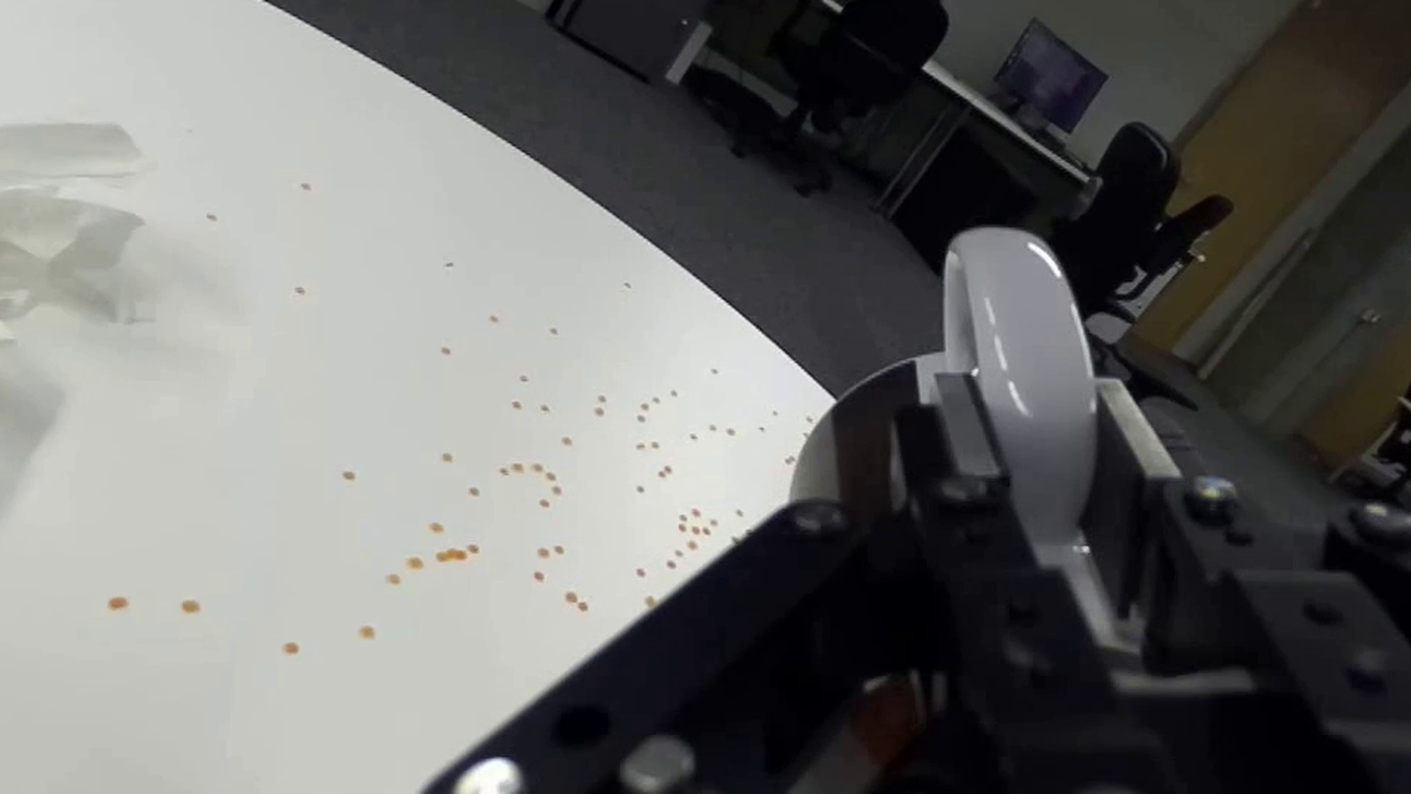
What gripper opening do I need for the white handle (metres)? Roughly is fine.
0.02 metres
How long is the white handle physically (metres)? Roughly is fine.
0.05 metres
